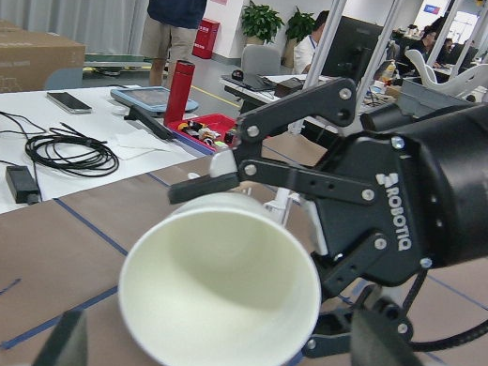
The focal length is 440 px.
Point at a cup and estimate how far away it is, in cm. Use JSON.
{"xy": [220, 289], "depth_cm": 23.7}
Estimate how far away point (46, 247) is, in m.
0.663
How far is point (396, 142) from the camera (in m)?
0.220
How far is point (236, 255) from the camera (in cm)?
24.3
